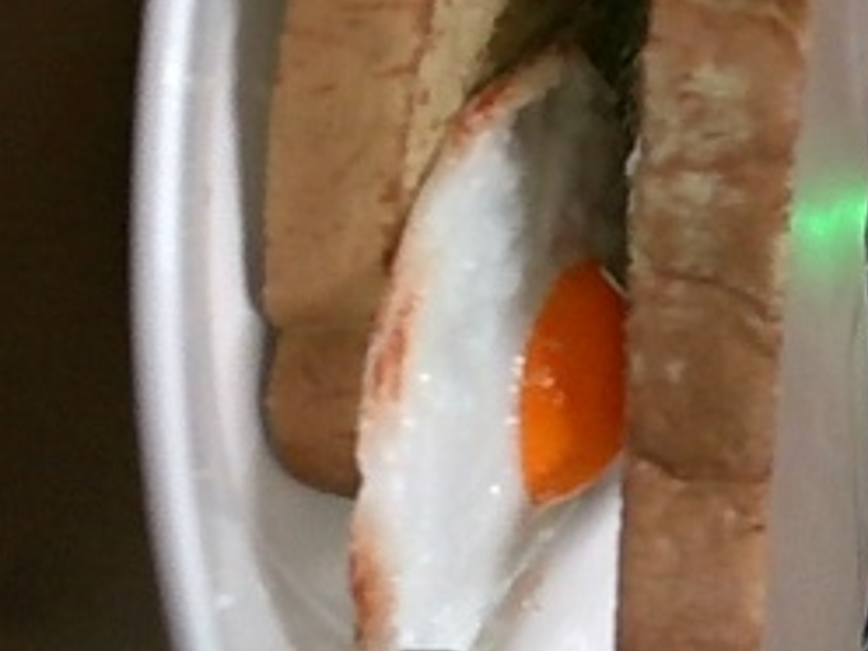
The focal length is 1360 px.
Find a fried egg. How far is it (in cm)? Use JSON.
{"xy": [498, 344], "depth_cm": 17.1}
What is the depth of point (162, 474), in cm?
11.2
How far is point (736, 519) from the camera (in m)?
0.155
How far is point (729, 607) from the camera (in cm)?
15.7
